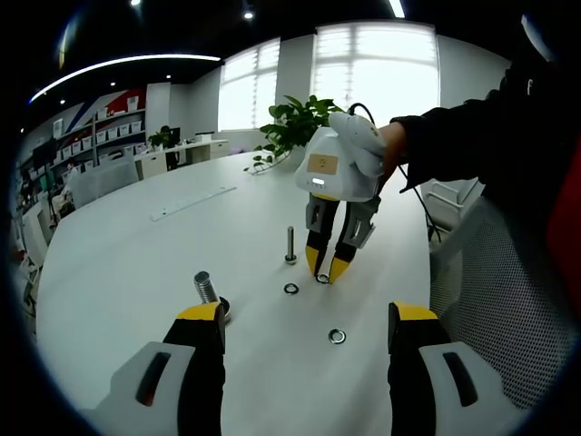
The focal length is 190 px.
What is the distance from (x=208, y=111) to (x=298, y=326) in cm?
509.2

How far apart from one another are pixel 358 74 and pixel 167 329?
2921mm

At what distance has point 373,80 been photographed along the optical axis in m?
1.876

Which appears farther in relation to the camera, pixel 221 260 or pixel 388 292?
pixel 221 260

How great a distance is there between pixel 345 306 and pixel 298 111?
2.860 ft

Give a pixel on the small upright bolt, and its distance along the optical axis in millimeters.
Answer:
(290,246), 281 millimeters

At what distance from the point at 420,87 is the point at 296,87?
5.971 feet

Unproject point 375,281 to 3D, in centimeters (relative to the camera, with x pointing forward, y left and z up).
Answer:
(26.5, -11.0, -8.8)

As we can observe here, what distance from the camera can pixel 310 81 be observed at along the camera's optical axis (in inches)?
90.52

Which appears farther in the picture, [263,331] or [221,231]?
[221,231]

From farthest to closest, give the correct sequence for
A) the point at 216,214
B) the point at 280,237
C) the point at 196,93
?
the point at 196,93 → the point at 216,214 → the point at 280,237

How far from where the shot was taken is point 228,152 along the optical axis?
3468 mm

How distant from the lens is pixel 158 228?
0.352 m

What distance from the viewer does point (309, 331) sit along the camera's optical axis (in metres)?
0.190

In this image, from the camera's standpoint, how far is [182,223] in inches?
15.00

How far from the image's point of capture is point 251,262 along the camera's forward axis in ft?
0.946

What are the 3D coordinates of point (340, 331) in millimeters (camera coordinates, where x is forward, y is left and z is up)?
(190, -44, -123)

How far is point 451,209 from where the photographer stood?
1235mm
